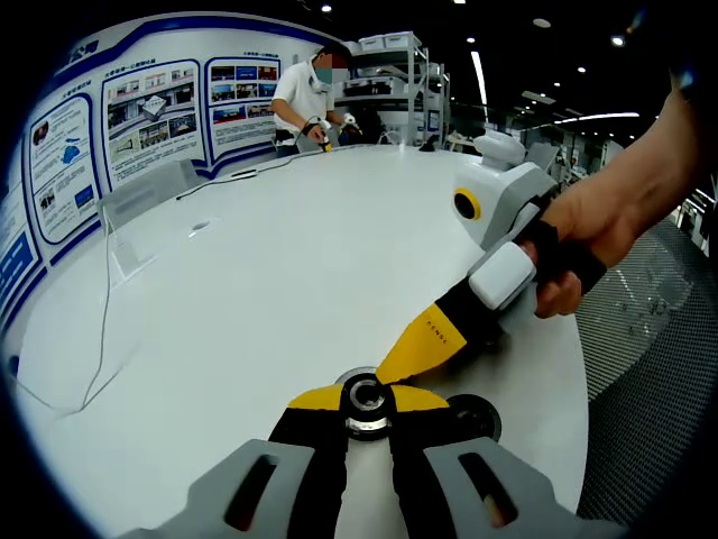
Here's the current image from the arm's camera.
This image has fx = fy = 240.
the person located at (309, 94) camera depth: 1.21 meters.
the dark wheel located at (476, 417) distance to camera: 0.10 meters.
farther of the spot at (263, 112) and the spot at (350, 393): The spot at (263, 112).
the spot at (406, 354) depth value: 0.12 meters.
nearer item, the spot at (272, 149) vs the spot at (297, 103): The spot at (297, 103).
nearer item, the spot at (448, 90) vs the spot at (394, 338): The spot at (394, 338).
